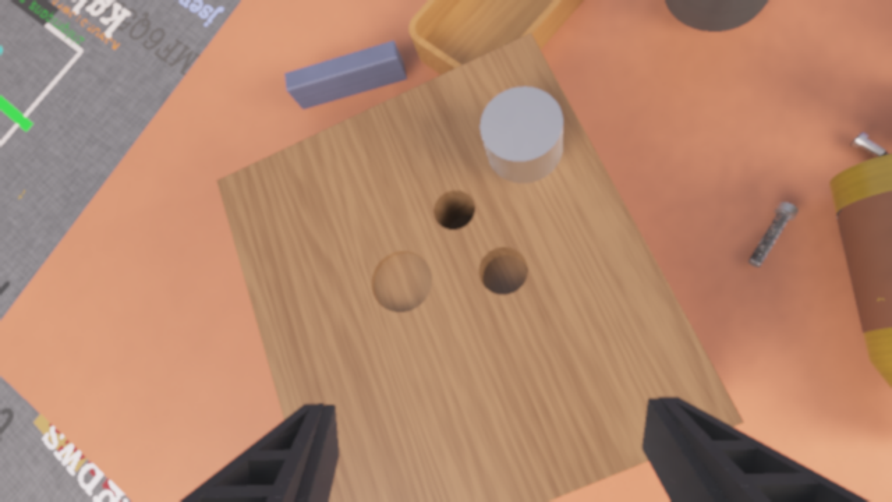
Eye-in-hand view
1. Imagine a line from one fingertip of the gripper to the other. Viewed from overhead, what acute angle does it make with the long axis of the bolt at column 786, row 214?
54°
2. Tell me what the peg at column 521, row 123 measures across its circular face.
31 millimeters
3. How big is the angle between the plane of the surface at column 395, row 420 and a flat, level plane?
0°
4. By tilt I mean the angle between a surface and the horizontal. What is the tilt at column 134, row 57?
0°
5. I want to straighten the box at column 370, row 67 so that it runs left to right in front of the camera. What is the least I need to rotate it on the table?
11°
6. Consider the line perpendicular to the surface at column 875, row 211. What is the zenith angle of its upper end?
51°
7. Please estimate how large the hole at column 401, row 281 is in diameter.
25 millimeters
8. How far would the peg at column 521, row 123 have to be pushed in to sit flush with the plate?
22 millimeters
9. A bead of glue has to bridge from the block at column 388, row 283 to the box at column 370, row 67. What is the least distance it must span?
53 millimeters
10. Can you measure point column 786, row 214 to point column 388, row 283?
189 millimeters
